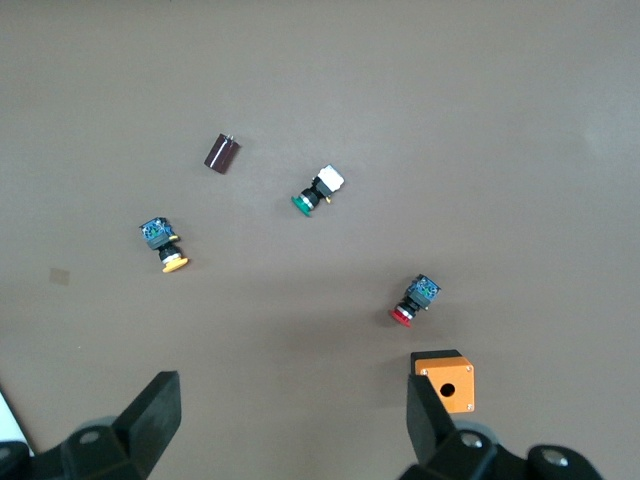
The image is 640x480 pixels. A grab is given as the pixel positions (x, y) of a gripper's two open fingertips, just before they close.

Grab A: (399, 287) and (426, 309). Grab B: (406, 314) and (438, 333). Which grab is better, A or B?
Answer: A

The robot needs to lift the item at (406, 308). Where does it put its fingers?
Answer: [[401, 271], [425, 318]]

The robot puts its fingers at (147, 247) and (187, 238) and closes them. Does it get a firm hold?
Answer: Yes

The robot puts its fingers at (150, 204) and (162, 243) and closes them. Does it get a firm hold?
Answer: No

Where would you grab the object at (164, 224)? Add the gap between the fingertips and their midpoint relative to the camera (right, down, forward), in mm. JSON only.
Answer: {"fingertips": [[152, 252], [185, 233]], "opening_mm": 59, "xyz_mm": [-234, 2, 589]}

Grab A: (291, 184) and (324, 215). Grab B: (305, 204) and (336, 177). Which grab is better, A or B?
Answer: A

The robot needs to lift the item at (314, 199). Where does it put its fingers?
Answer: [[305, 177], [332, 206]]

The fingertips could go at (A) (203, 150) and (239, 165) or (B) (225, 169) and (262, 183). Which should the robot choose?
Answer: A

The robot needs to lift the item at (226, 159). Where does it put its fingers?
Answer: [[208, 146], [237, 163]]

